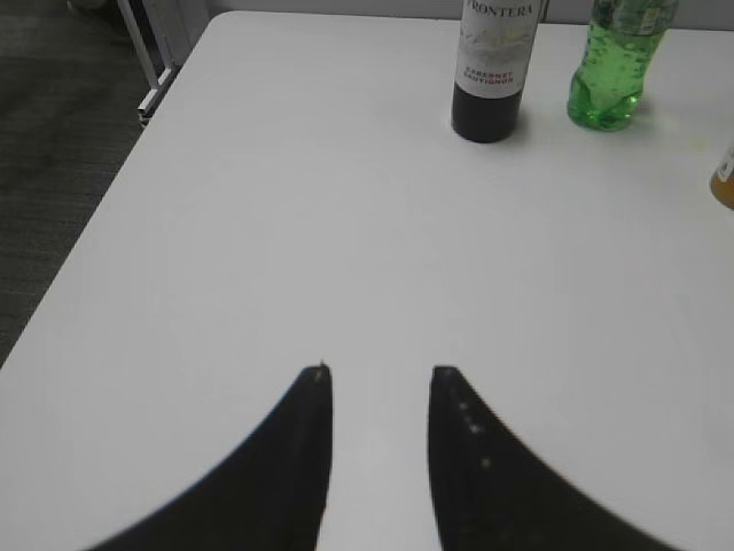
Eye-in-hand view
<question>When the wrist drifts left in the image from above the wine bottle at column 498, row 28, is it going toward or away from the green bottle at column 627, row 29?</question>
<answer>Away from.</answer>
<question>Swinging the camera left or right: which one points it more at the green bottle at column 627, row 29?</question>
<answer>Right.</answer>
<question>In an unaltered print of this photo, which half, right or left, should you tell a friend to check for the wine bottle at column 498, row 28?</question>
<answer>Right.</answer>
